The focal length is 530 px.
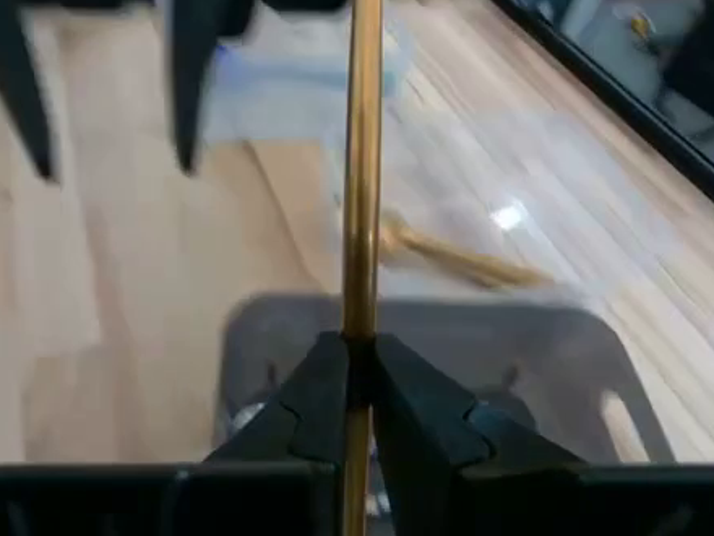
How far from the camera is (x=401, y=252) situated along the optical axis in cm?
38.5

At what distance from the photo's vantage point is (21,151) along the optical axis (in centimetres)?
38.9

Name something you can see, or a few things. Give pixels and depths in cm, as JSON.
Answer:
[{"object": "gold spoon", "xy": [362, 161], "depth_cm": 10.2}]

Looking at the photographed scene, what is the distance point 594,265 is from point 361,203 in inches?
14.82

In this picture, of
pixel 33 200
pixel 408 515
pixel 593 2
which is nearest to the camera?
pixel 408 515

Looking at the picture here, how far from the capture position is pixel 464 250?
388mm

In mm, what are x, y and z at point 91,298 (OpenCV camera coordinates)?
(-169, 19, 323)

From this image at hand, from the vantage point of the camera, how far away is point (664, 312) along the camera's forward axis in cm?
41.3

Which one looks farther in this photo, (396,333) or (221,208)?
(221,208)

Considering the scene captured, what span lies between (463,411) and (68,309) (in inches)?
12.16

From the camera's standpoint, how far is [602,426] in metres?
0.334

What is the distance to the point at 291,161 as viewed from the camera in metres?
0.439

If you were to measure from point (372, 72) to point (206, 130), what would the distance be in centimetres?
36.7

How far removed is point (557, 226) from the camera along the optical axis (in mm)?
452

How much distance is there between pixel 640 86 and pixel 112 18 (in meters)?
2.511

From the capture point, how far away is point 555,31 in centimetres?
64.8

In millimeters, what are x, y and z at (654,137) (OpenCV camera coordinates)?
(301, -133, 556)

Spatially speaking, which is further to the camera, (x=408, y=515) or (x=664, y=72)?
(x=664, y=72)
